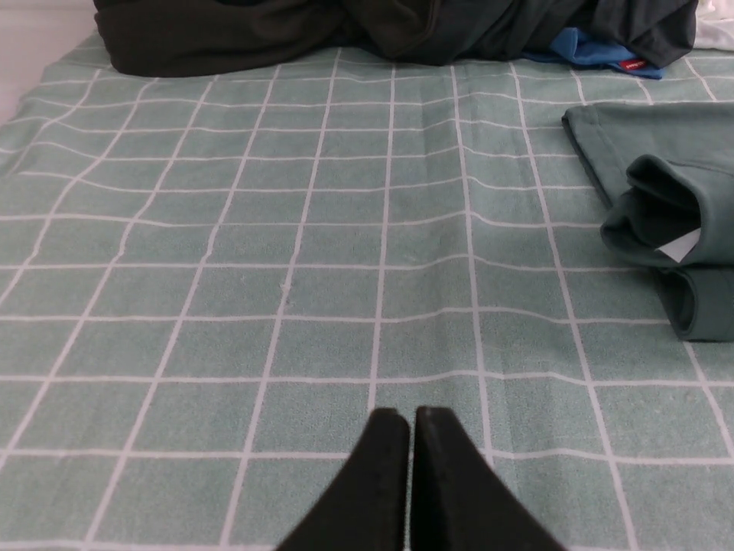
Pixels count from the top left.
Q: Which object lies further away from the lens, pixel (20, 130) or pixel (338, 215)?
A: pixel (20, 130)
Q: Tell me if pixel (621, 495) is farther away than pixel (613, 333).
A: No
Q: For this image, is pixel (591, 405) less than 500 mm away from the camera?
A: Yes
Q: between pixel (145, 521) and pixel (366, 116) which is further from camera
A: pixel (366, 116)
